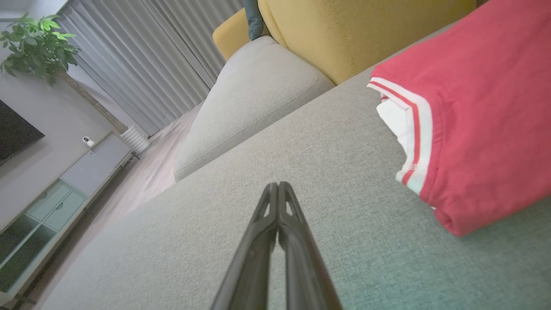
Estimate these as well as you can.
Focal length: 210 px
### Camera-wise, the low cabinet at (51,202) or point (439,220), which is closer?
Point (439,220)

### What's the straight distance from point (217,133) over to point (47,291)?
Approximately 1.98 m

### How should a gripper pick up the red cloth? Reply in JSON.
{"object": "red cloth", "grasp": "pinch a folded edge", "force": "gentle", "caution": "lift slowly so it does not unfold or drag"}

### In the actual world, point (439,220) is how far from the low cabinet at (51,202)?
Approximately 2.70 m

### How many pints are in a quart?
Two pints

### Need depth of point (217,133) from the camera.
Approximately 0.62 m

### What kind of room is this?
A living room

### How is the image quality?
The image is bright but somewhat hazy and soft, with washed-out contrast.

